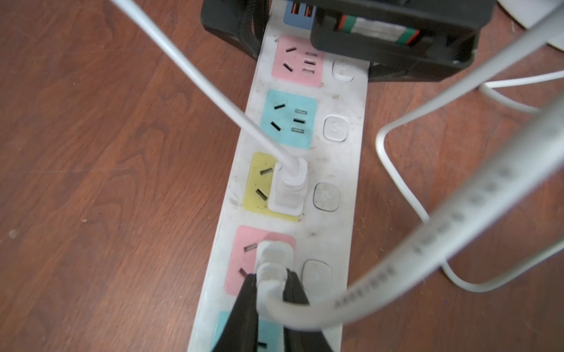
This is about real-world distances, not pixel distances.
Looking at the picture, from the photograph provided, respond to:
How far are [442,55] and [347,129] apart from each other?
2.02 inches

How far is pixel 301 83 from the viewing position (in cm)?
12.8

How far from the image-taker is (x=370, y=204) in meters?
0.151

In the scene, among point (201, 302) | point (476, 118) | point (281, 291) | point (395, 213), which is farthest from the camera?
point (476, 118)

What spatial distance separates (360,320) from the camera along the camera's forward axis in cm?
13.5

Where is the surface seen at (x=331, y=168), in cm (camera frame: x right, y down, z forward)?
(2.9, -0.4, 11.8)

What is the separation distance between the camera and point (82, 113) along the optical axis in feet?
0.475

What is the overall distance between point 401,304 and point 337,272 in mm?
71

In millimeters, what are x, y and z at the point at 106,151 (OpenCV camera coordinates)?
(-129, -17, 141)

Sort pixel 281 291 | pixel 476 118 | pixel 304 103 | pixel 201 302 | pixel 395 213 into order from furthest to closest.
pixel 476 118
pixel 395 213
pixel 304 103
pixel 201 302
pixel 281 291

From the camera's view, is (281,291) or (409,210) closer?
(281,291)

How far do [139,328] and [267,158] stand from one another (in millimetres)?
128

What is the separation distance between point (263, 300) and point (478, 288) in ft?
0.543

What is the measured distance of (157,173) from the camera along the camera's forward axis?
0.463 ft

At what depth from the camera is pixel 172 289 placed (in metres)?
0.128

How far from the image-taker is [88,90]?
149 millimetres

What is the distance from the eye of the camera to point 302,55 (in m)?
0.131

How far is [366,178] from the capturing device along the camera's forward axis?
15.5cm

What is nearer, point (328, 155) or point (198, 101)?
point (328, 155)

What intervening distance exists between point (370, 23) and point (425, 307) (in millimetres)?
167

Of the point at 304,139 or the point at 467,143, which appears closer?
the point at 304,139

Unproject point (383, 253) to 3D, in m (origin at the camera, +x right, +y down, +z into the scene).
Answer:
(0.072, 0.052, 0.145)

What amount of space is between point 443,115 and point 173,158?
0.730 feet
